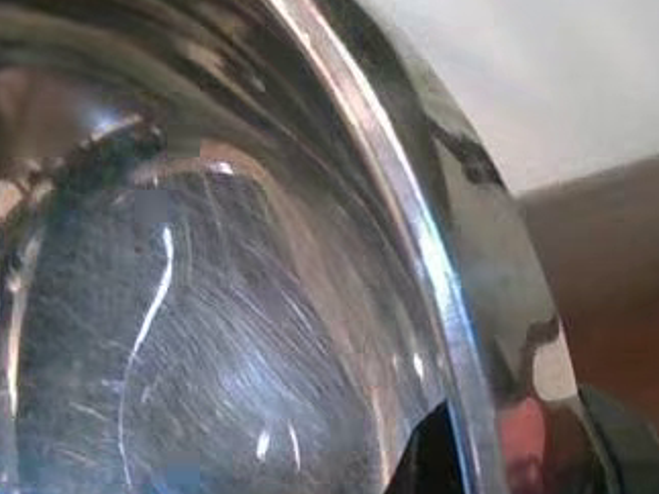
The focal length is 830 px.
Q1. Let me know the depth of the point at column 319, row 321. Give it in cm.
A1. 12.3 centimetres from the camera.

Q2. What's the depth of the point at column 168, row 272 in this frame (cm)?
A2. Its depth is about 14.0 centimetres.

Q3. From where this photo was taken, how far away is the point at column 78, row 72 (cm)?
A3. 13.8 centimetres.

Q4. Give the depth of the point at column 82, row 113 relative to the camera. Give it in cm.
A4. Roughly 14.2 centimetres.

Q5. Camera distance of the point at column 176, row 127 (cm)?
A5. It's roughly 13.5 centimetres from the lens.

